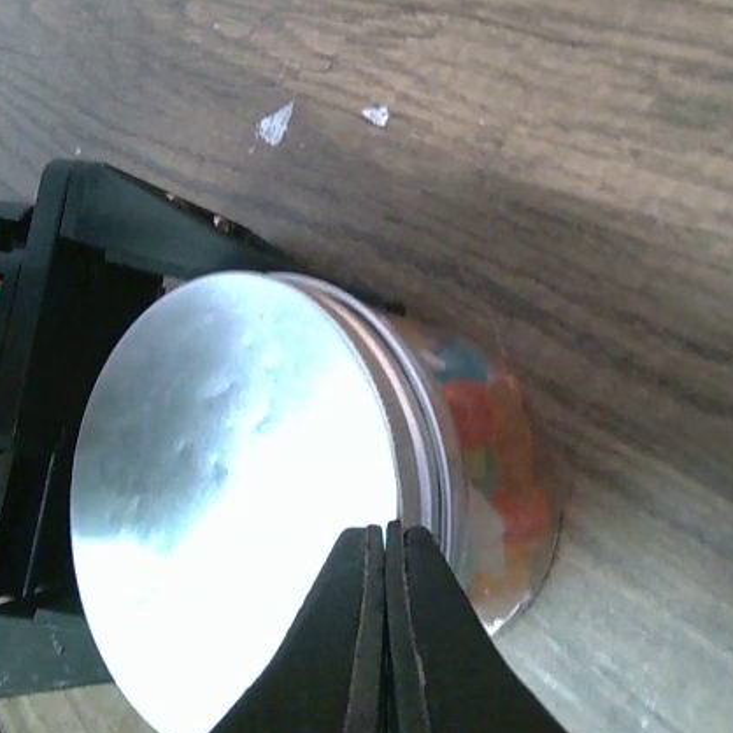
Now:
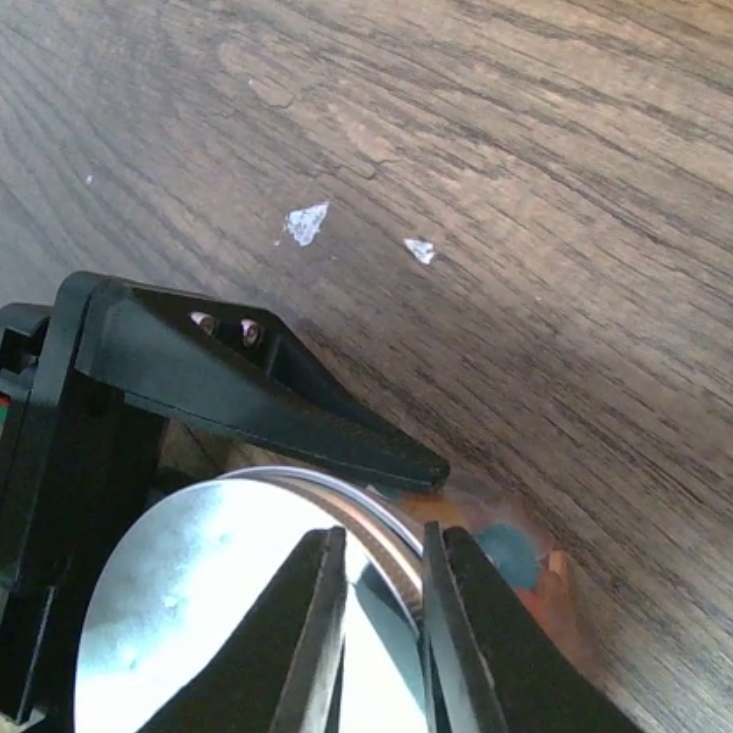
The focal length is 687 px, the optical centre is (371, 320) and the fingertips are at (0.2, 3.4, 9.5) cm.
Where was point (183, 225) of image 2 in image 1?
[166, 162]
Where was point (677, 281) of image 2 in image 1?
[595, 70]
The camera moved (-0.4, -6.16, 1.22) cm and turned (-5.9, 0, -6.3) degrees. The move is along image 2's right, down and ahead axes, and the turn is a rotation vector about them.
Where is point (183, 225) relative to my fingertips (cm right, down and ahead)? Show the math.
Same point in image 1: (166, 162)
Lens distortion: small
Corrected for the turn = (166, 162) rotated by (5.9, 0, 6.3) degrees = (183, 63)
Disparity in y = 63 - 225 = -162 px
Pixels from centre = 63 - 320 = -257 px
Depth = (focal length * move down - pixels from centre * move ahead) / disparity = (687 * (-6.16) - (-257) * 1.22) / (-162) = (-4231.92 - (-313.54)) / (-162) = -3918.38 / (-162) = 24.2 cm
Right of the camera = (x - centre x) * depth / focal length = (183 - 371) * 24.2 / 687 = -6.6 cm
Down from the camera = (y - centre y) * depth / focal length = (225 - 320) * 24.2 / 687 = -3.3 cm
Offset = (right, down, depth) - fingertips = (-6.6, -3.3, 24.2) - (0.2, 3.4, 9.5) = (-6.8, -6.7, 14.7) cm
Between the fingers? no
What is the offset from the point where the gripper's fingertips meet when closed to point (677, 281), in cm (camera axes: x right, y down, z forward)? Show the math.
Same point in image 1: (595, 70)
Lens distortion: small
Corrected for the turn = (595, 70) rotated by (5.9, 0, 6.3) degrees = (636, 14)
Disparity in y = 14 - 281 = -267 px
Pixels from centre = 14 - 320 = -306 px
Depth = (focal length * move down - pixels from centre * move ahead) / disparity = (687 * (-6.16) - (-306) * 1.22) / (-267) = (-4231.92 - (-373.32)) / (-267) = -3858.6 / (-267) = 14.5 cm
Right of the camera = (x - centre x) * depth / focal length = (677 - 371) * 14.5 / 687 = 6.5 cm
Down from the camera = (y - centre y) * depth / focal length = (281 - 320) * 14.5 / 687 = -0.8 cm
Offset = (right, down, depth) - fingertips = (6.5, -0.8, 14.5) - (0.2, 3.4, 9.5) = (6.3, -4.2, 5.0) cm
Between the fingers? no
